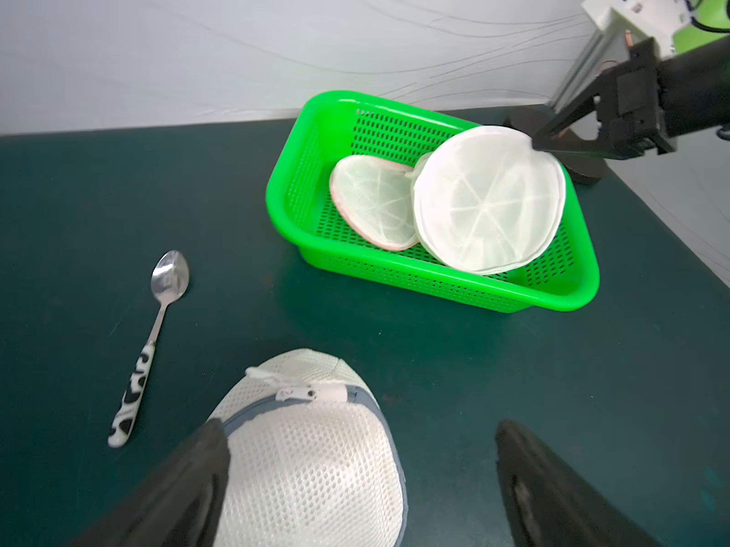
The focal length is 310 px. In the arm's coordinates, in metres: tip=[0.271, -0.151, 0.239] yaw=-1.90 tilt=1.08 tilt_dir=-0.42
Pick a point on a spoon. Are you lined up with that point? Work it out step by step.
Spoon: pixel (169, 280)
Going straight down, the gripper lands at: (331, 465)
Offset right in the image ≈ -0.176 m
Offset up in the image ≈ 0.163 m
Image right, in the arm's axes = (cos(yaw), sin(yaw)) = (cos(-1.90), sin(-1.90)) = (-0.323, -0.946)
Image up, in the arm's axes = (-sin(yaw), cos(yaw)) = (0.946, -0.323)
Move = offset right × image right + offset up × image up = -0.176 × (-0.323, -0.946) + 0.163 × (0.946, -0.323) = (0.211, 0.114) m
New position = tip + move = (0.271, -0.151) + (0.211, 0.114) = (0.482, -0.037) m
Distance to move = √(0.211² + 0.114²) = 0.240 m
Lined up (within 0.02 m)? 0.240 ≥ 0.02, so no
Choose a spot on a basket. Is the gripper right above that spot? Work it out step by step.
Basket: pixel (346, 122)
Going straight down, the gripper lands at: (331, 465)
Offset right in the image ≈ 0.001 m
Offset up in the image ≈ 0.387 m
Image right, in the arm's axes = (cos(yaw), sin(yaw)) = (cos(-1.90), sin(-1.90)) = (-0.323, -0.946)
Image up, in the arm's axes = (-sin(yaw), cos(yaw)) = (0.946, -0.323)
Move = offset right × image right + offset up × image up = 0.001 × (-0.323, -0.946) + 0.387 × (0.946, -0.323) = (0.366, -0.126) m
New position = tip + move = (0.271, -0.151) + (0.366, -0.126) = (0.637, -0.277) m
Distance to move = √(0.366² + (-0.126)²) = 0.387 m
Lined up (within 0.02 m)? 0.387 ≥ 0.02, so no
